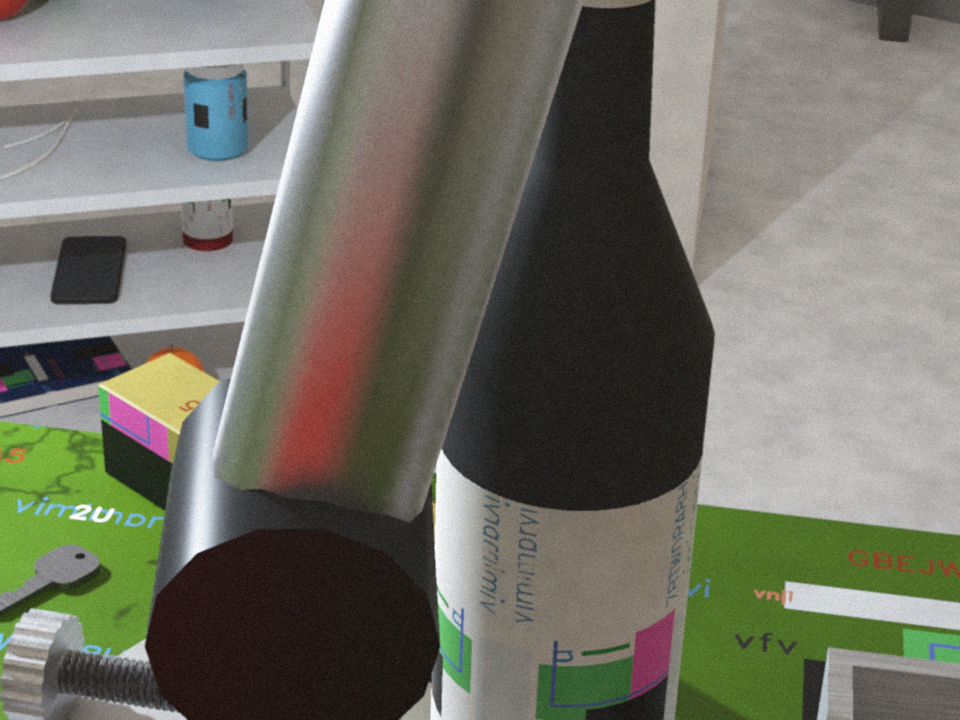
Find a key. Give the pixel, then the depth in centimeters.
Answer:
(54,575), 73.5 centimeters

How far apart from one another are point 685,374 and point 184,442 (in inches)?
5.64

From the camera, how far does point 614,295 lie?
1.653 ft

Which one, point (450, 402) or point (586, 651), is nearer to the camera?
point (450, 402)

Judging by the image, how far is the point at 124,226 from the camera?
2146mm

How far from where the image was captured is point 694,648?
71.5 cm

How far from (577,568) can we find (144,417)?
282mm

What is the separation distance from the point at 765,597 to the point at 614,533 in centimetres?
22.9

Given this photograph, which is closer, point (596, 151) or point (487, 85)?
point (487, 85)

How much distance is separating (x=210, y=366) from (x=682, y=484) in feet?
5.473

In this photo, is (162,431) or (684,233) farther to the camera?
(684,233)

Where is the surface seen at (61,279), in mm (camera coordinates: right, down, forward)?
(-435, -84, 2018)

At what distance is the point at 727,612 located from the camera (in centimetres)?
73.4

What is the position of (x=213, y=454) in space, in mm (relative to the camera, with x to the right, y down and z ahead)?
(-58, 21, 422)

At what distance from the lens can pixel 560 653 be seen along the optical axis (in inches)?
21.62

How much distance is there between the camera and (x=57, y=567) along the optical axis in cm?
73.9

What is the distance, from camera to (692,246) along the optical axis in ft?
7.725

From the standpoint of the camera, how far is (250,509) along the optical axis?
0.398m
